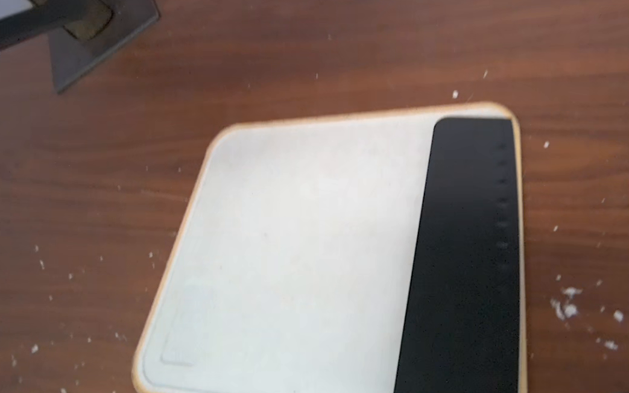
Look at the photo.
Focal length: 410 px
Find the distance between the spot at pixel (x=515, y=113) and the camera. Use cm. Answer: Its depth is about 27.4 cm.
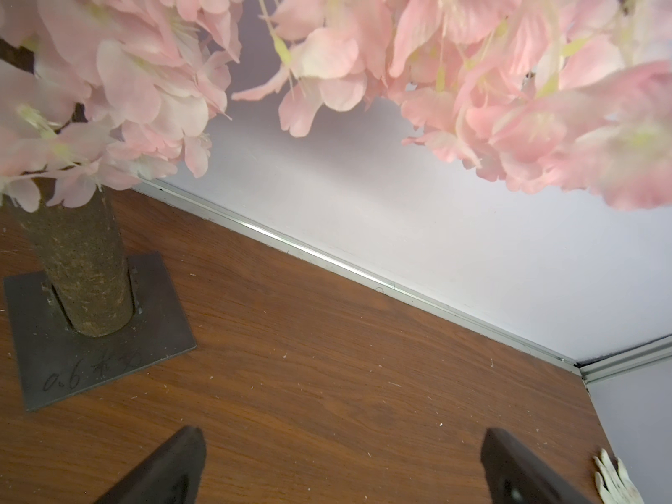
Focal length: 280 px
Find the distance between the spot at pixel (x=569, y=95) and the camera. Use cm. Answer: Its depth is about 8.0 cm.
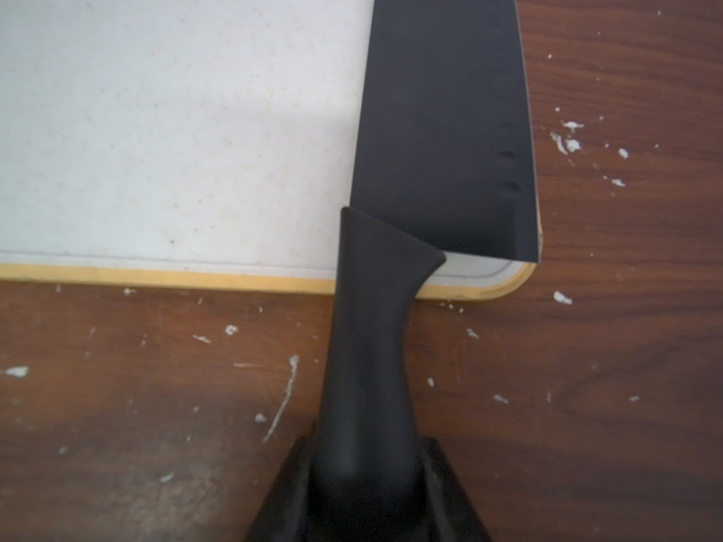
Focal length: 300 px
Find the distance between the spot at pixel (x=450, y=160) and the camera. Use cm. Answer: Its depth is about 12.6 cm.
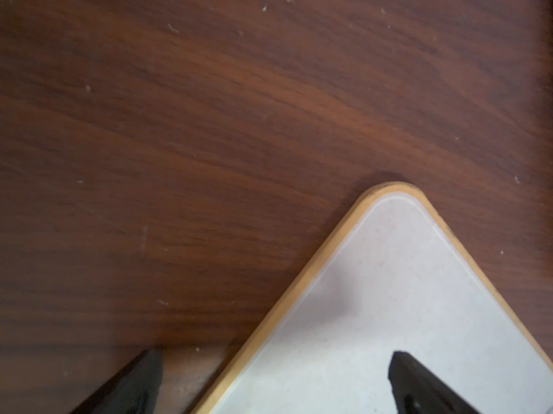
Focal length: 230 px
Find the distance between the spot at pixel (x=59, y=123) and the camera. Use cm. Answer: Its depth is about 8.6 cm.
